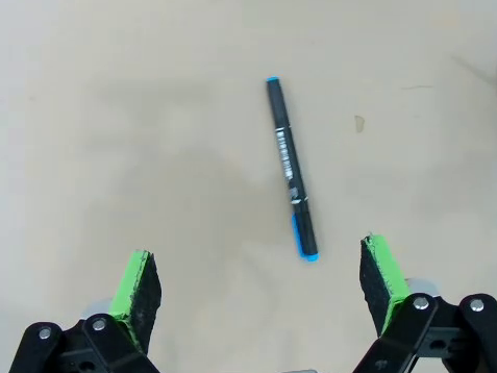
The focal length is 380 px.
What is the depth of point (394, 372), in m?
0.070
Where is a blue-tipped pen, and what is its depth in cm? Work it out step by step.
Pixel: (289, 164)
Edges: (272, 77), (310, 261)
Size in pixels = sqrt((310 - 272)**2 + (261 - 77)**2) = 188 px
Physical size ~ 13.2 cm
Depth = focal length * physical size / size in pixels = 380 * 13.2 / 188 = 26.7 cm
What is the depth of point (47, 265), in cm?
26.4
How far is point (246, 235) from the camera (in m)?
0.266
